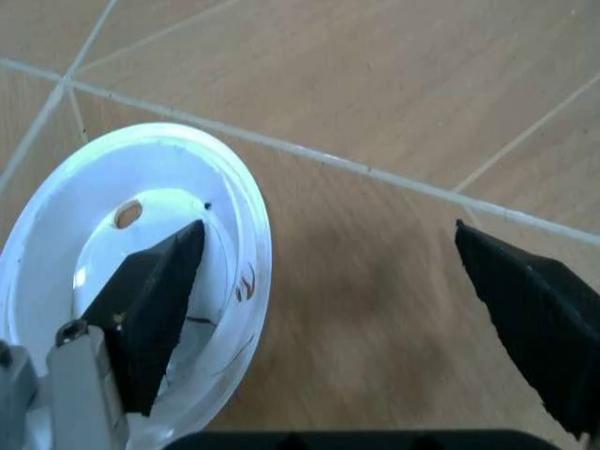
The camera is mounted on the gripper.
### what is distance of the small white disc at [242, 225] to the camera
I'd say 5.4 inches.

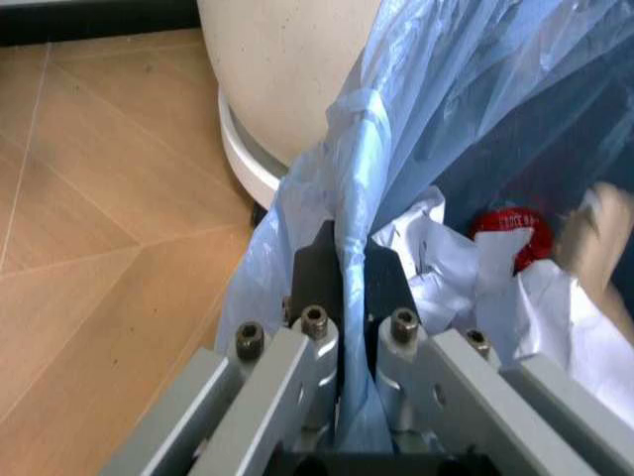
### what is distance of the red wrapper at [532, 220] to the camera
I'd say 8.8 inches.

